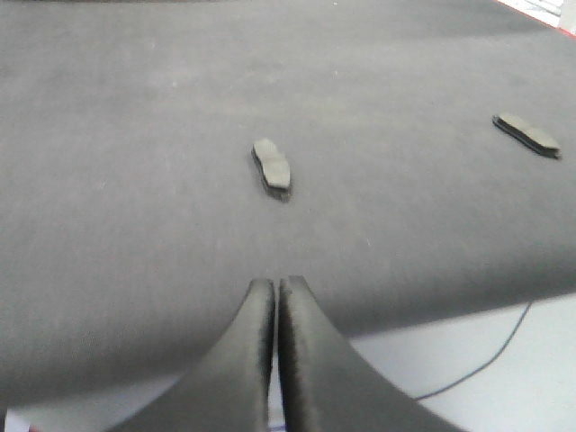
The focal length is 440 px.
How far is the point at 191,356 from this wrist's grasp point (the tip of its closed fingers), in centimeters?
29.1

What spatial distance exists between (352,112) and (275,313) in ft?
1.921

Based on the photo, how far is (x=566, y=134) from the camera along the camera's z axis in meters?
0.643

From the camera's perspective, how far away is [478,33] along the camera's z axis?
0.960m

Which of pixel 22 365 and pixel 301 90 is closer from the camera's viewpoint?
pixel 22 365

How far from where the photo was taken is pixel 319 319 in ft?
0.312

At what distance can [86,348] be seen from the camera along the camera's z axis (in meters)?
0.361

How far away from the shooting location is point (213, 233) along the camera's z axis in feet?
1.471

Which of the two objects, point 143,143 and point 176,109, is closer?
point 143,143

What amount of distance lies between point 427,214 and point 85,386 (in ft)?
1.227

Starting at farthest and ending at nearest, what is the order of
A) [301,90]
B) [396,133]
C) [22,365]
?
[301,90], [396,133], [22,365]

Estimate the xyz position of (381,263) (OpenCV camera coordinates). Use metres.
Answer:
(0.105, 0.063, 0.435)

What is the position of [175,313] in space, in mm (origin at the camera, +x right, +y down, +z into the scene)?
(-84, 98, 382)

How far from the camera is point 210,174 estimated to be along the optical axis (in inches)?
20.50

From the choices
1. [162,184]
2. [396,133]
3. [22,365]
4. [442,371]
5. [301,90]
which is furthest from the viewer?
[442,371]

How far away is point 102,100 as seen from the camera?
63.8 centimetres

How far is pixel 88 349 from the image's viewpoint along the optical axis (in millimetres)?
361

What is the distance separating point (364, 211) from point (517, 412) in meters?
0.850

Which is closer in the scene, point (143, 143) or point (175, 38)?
point (143, 143)

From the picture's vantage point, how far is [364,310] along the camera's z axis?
0.416m

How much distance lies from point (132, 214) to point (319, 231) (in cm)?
19.4

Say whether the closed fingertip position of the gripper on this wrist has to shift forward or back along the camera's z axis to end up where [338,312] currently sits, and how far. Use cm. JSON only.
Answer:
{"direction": "forward", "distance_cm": 28.9}

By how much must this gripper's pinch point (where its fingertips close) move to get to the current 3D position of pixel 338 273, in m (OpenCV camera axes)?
(0.062, 0.041, 0.303)

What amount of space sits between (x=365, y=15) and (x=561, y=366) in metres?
0.956

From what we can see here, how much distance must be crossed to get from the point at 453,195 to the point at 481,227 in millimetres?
53

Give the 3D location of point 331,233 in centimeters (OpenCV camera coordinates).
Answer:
(6.0, 3.6, 45.9)

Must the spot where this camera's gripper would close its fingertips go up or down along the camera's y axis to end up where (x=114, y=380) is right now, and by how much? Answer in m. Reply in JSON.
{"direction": "down", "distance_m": 0.122}
